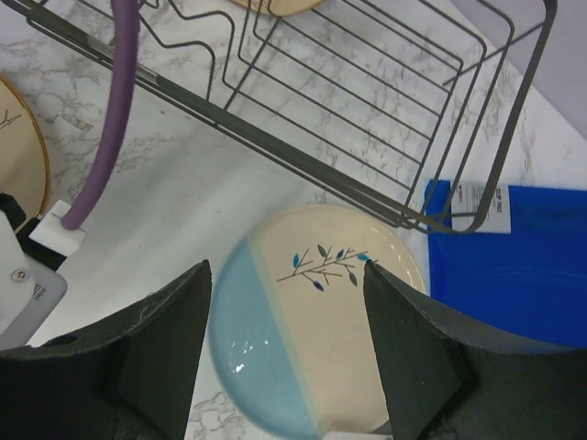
What depth does the camera see pixel (x=406, y=389) at? Reply in plain English.
Answer: Roughly 96 millimeters from the viewpoint.
What depth does the camera see pixel (x=359, y=239) at? Reply in plain English.
Answer: Roughly 352 millimeters from the viewpoint.
What depth does the camera see pixel (x=401, y=394) at? Reply in plain English.
Answer: Roughly 101 millimeters from the viewpoint.
What depth does the camera see pixel (x=540, y=290) at? Reply in plain English.
Answer: Roughly 384 millimeters from the viewpoint.
